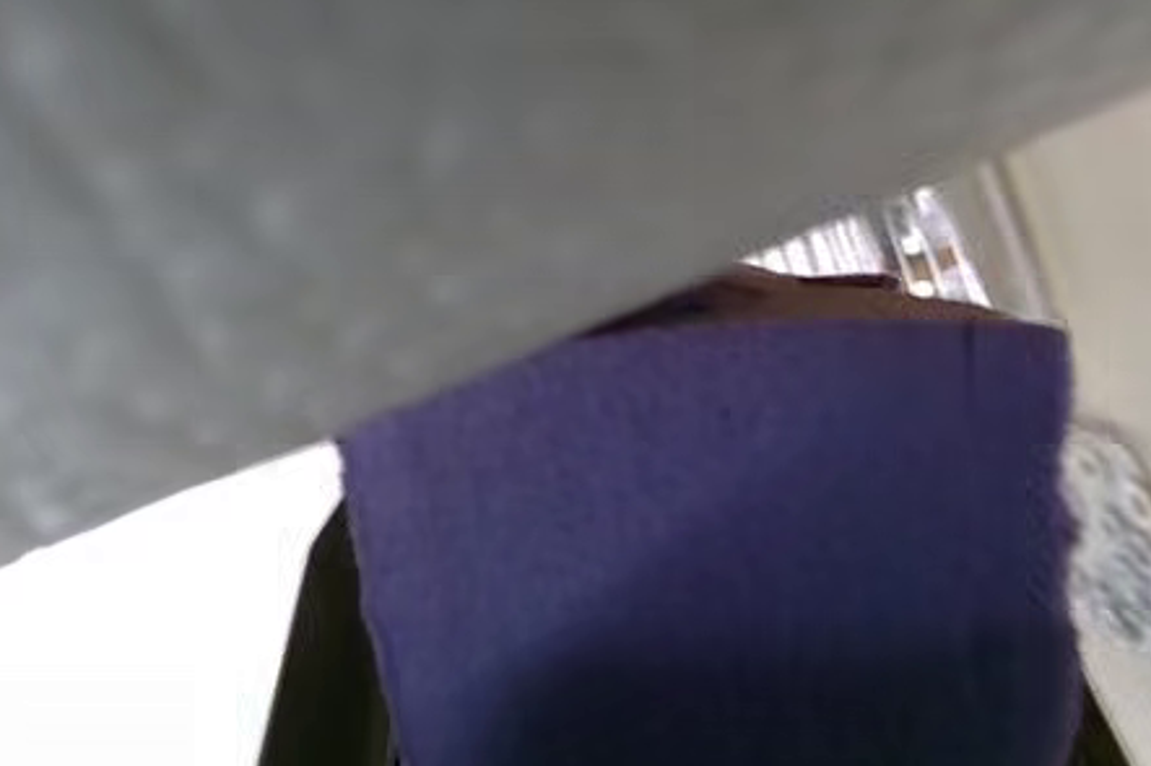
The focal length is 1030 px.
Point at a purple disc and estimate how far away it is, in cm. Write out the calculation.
Position in the image: (708, 601)
Edges: (362, 588), (1063, 588)
Size in pixels = 1063 - 362 = 701 px
Real size ≈ 4.2 cm
Depth = focal length × real size / size in pixels = 1030 × 4.2 / 701 = 6.2 cm
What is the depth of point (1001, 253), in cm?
38.8
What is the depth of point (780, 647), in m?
0.060
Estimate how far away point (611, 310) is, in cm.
5.7
